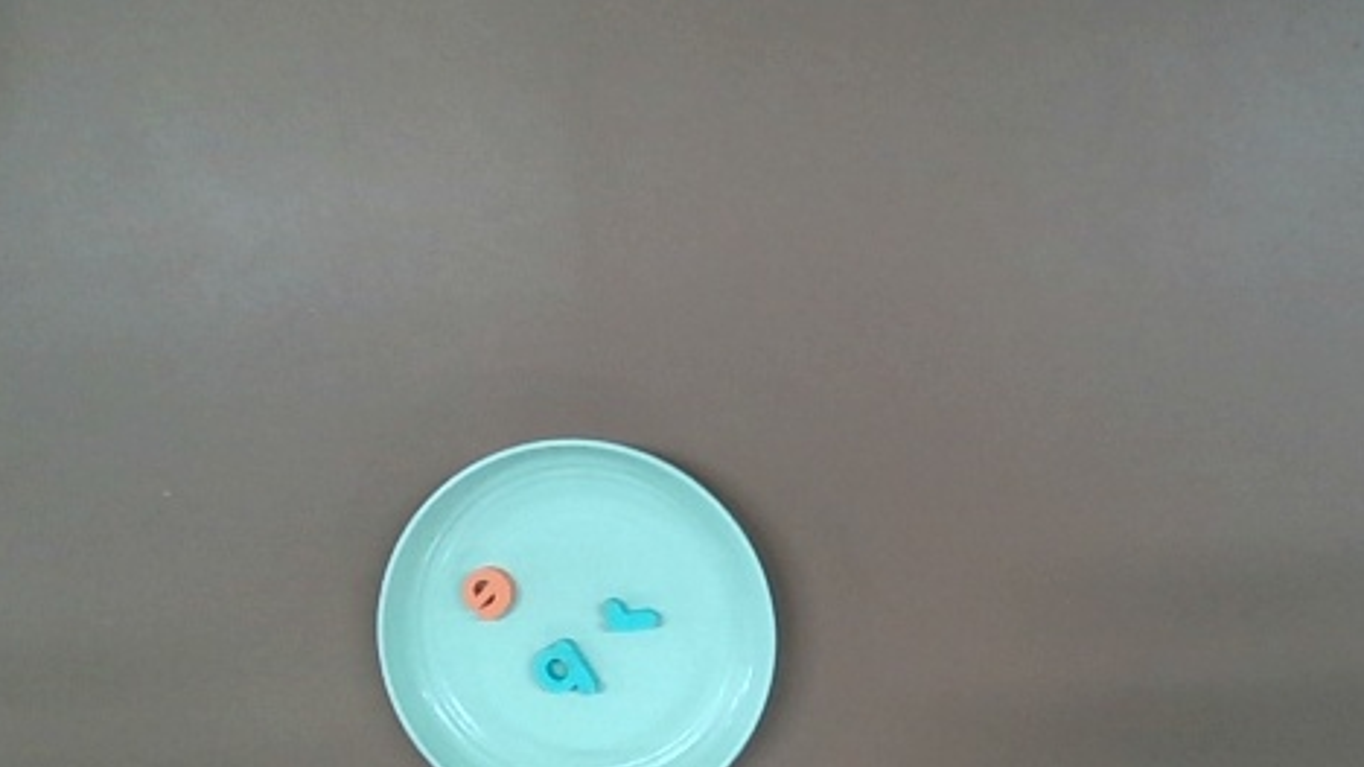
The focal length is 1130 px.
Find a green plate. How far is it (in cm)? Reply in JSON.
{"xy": [593, 523], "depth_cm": 57.0}
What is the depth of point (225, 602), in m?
0.59
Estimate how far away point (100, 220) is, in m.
0.57
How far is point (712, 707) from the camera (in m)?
0.57
